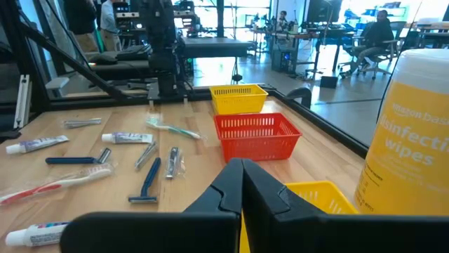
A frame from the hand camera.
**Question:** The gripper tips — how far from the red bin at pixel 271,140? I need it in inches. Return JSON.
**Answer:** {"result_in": 12.2}

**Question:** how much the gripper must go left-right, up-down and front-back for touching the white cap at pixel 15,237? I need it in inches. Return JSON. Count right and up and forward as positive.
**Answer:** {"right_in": -9.6, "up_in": -5.9, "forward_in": 3.9}

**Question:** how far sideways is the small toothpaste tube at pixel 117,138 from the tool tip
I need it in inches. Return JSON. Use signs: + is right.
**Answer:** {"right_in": -9.1}

